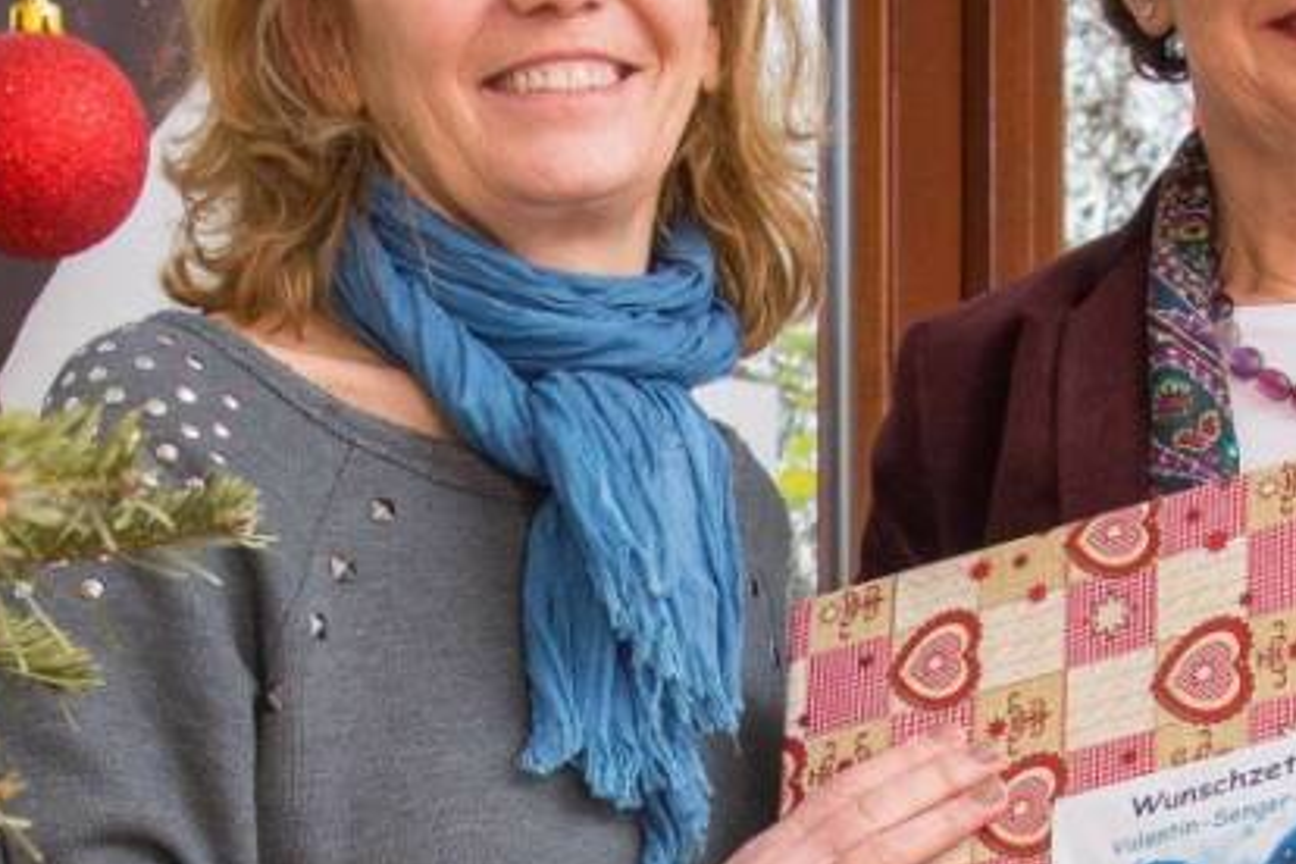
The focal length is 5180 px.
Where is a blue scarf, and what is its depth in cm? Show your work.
Pixel: (590, 480)
Edge pixels: (392, 183), (699, 859)
Span in pixels = √((699 - 392)² + (859 - 183)²) = 742 px
Real span ≈ 30.6 cm
Depth = focal length · real span / span in pixels = 5180 · 30.6 / 742 = 213.6 cm
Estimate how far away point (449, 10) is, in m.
2.201
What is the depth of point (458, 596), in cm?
212.0
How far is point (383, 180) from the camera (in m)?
2.230
